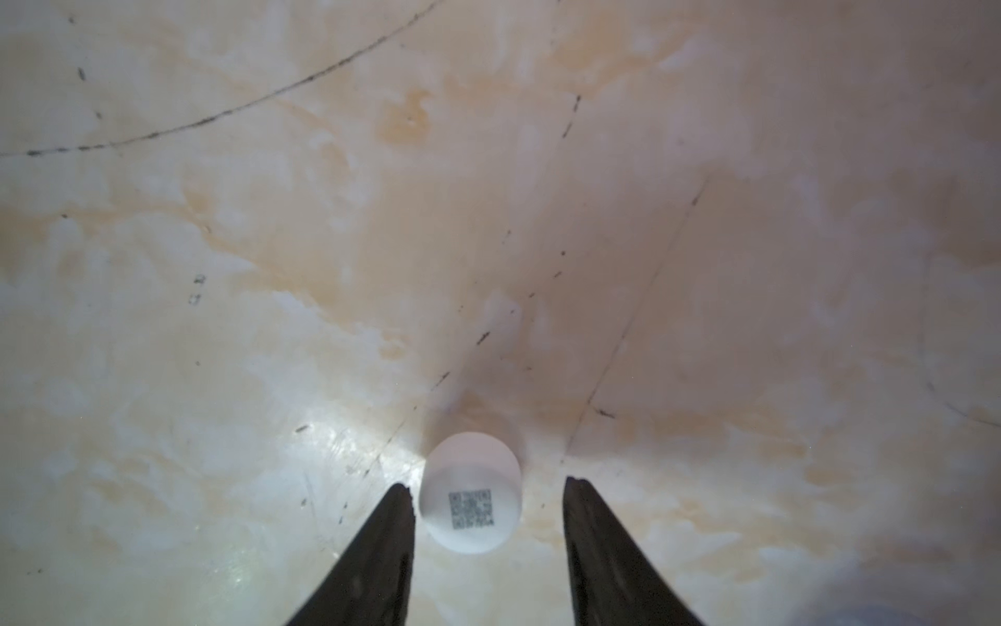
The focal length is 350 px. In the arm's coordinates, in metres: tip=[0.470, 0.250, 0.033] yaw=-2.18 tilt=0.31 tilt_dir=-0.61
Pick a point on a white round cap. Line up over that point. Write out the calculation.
White round cap: at (470, 498)
Where the gripper would land: (490, 497)
Offset right in the picture: about -0.006 m
Offset up in the picture: about 0.000 m
Picture right, in the arm's axes = (cos(yaw), sin(yaw)) = (cos(-2.18), sin(-2.18)) = (-0.572, -0.820)
Picture up, in the arm's axes = (-sin(yaw), cos(yaw)) = (0.820, -0.572)
Move = offset right * picture right + offset up * picture up = -0.006 * (-0.572, -0.820) + 0.000 * (0.820, -0.572) = (0.003, 0.005) m
Goal = tip + move = (0.470, 0.250) + (0.003, 0.005) = (0.473, 0.255) m
Distance to move = sqrt(0.003^2 + 0.005^2) = 0.006 m
Lined up before the move (within 0.02 m)? 0.006 < 0.02, so yes
